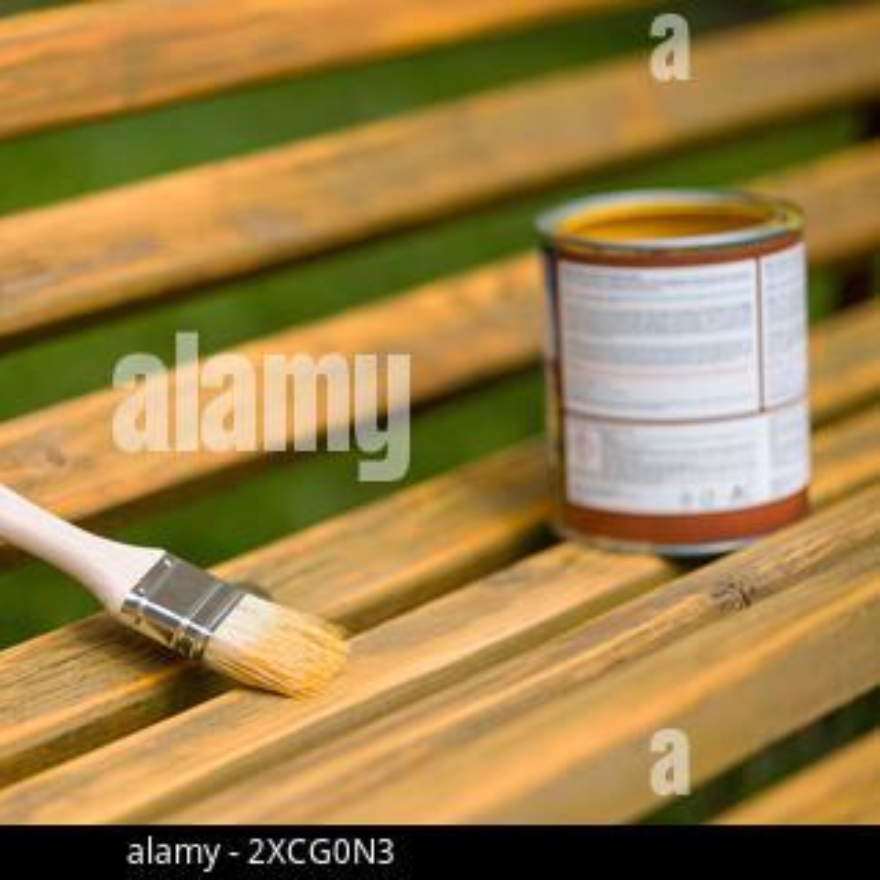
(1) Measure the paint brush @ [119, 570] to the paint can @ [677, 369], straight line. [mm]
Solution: 222mm
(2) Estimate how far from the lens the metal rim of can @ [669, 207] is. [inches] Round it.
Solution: 51in
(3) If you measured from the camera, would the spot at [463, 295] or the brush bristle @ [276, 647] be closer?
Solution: the brush bristle @ [276, 647]
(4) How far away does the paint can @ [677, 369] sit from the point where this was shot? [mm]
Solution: 1222mm
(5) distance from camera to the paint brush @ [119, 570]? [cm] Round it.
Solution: 116cm
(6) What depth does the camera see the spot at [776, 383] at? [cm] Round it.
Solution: 124cm
